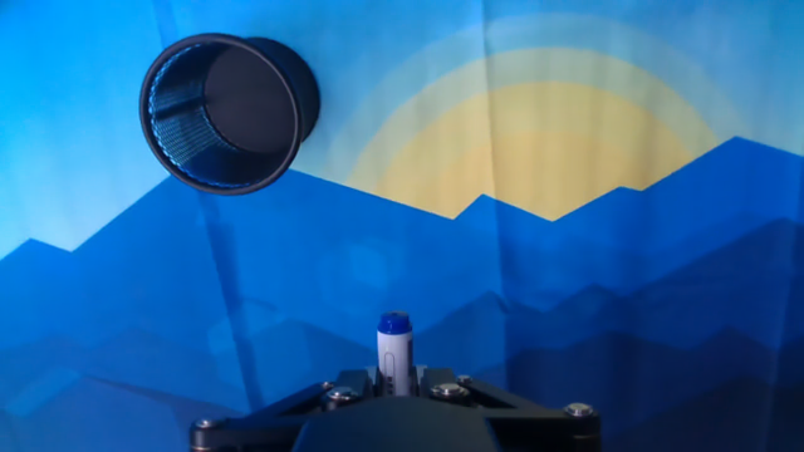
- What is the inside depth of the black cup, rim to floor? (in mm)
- 92 mm
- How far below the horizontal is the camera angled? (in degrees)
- 72°
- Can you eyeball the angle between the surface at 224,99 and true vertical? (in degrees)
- 89°
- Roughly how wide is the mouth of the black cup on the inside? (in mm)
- 83 mm
